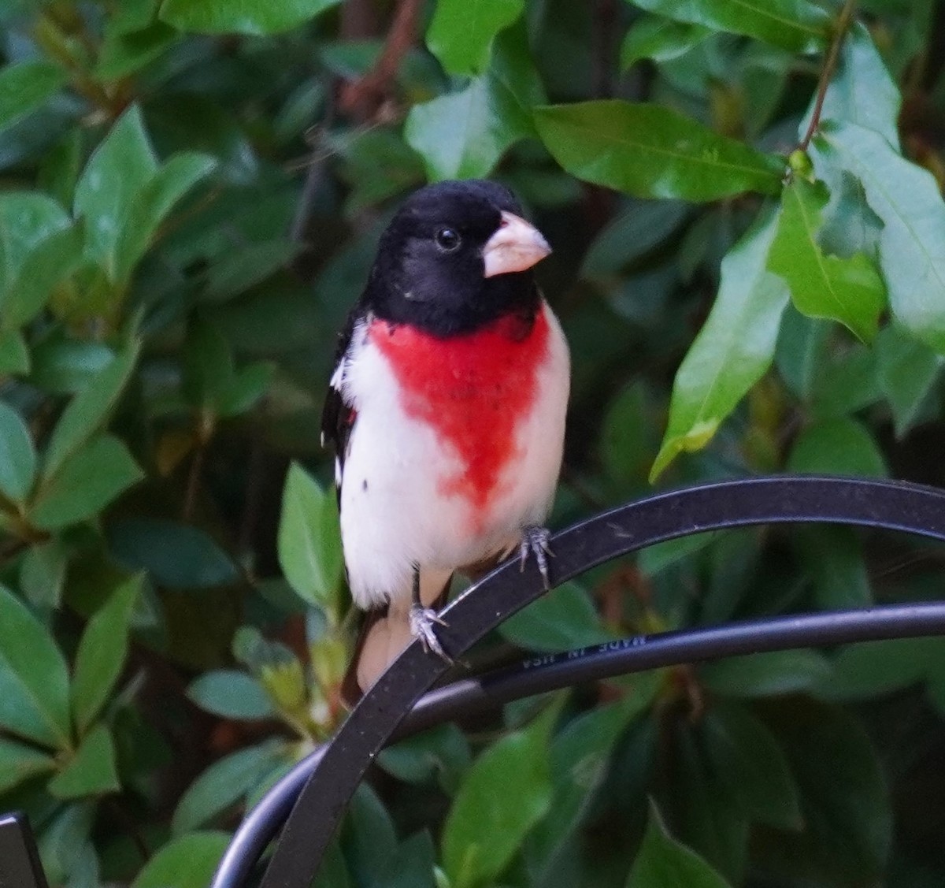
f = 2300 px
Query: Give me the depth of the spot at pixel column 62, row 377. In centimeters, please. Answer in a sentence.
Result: The distance from the camera to the spot at pixel column 62, row 377 comes out to 75 cm.
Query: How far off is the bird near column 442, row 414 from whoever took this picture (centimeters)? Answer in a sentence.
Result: From the lens, the bird near column 442, row 414 is about 73 cm away.
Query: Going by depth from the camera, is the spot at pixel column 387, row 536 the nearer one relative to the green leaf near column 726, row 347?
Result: No.
